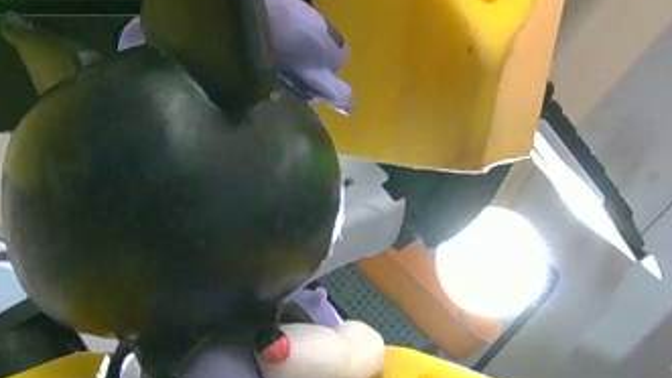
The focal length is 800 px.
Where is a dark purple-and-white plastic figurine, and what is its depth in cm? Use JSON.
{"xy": [173, 187], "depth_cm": 6.6}
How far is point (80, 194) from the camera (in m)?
0.07
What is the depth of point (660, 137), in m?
2.15
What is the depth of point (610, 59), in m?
1.96
